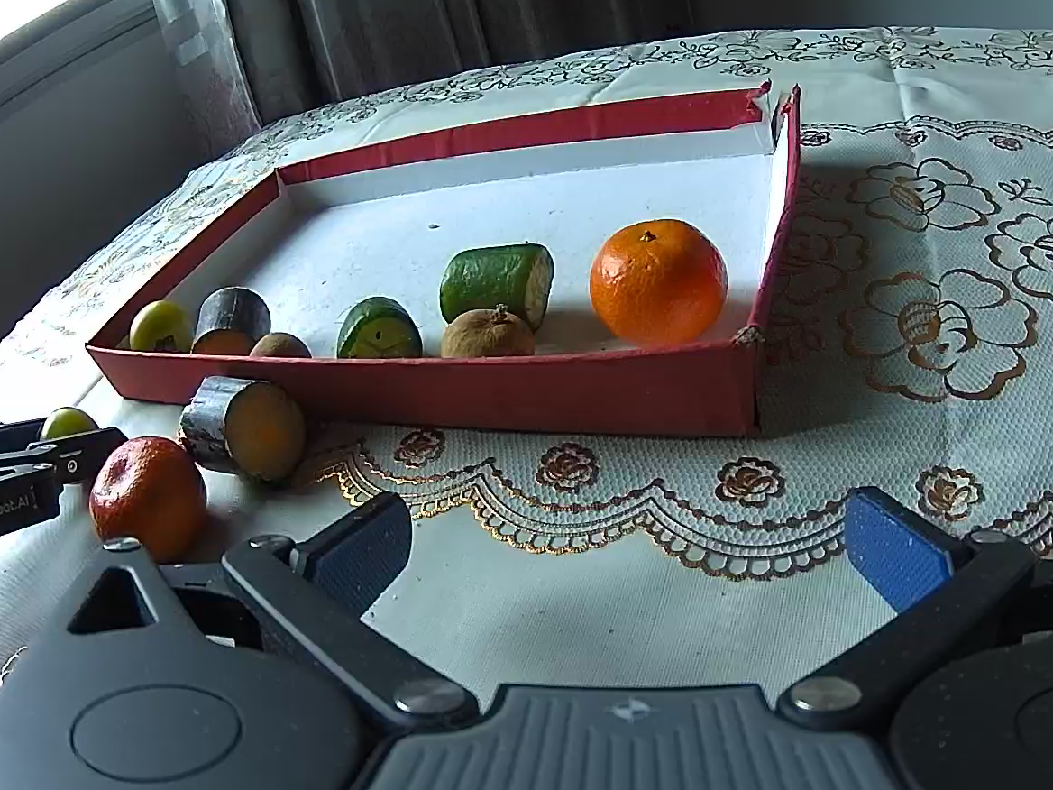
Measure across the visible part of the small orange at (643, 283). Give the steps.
Physical size ≈ 4.3 cm
Opposite edges: (589, 287), (725, 278)
Apparent size = √((725 - 589)² + (287 - 278)²) = 136 px
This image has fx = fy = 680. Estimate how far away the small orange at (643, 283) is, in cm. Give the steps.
Distance = focal length · physical size / apparent size = 680 · 4.3 / 136 = 21.5 cm
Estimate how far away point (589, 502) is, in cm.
18.0
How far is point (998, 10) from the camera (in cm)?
85.2
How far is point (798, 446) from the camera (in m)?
0.180
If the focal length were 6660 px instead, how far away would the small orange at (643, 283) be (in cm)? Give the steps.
Distance = focal length · physical size / apparent size = 6660 · 4.3 / 136 = 210.6 cm
